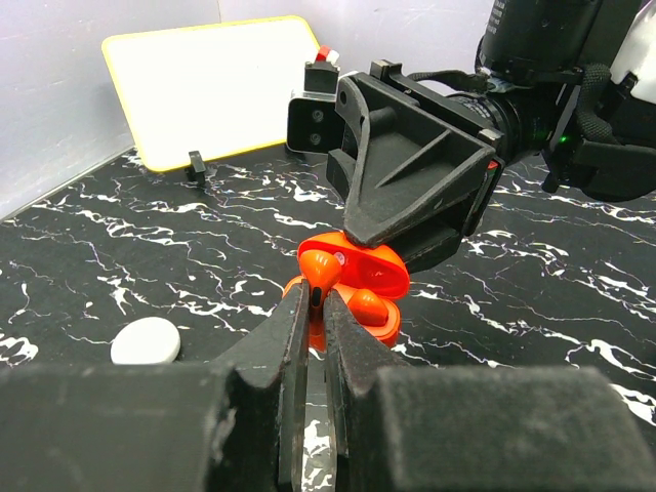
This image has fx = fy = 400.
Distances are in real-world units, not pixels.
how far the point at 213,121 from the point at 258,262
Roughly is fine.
About 24 centimeters, straight-line.
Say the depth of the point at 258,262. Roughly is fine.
Close to 39 centimeters.
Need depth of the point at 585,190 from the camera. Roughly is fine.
I'd say 26 centimeters.
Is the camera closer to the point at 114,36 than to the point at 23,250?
No
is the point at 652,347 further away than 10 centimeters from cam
Yes
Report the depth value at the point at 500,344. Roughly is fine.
Around 31 centimeters.
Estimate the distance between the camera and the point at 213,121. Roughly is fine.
The camera is 52 centimeters from the point at 213,121.
